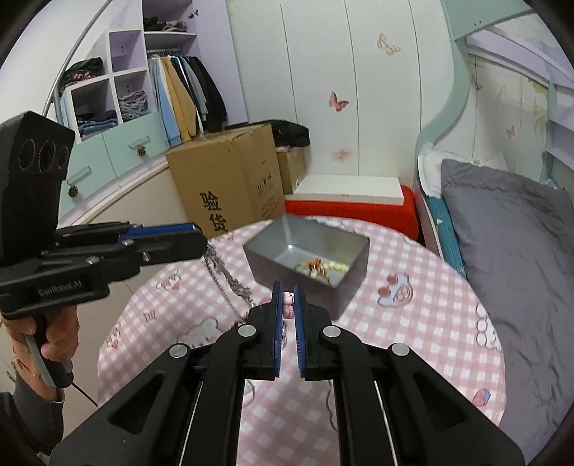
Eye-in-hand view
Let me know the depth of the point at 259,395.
0.184 metres
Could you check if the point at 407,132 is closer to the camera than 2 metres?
Yes
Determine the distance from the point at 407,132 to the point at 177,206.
1.382 metres
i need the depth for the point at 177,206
1.061 metres
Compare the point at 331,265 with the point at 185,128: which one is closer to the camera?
The point at 331,265
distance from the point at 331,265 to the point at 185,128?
1.114 metres
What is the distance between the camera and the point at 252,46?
1.045 metres
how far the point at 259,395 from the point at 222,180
0.835 metres
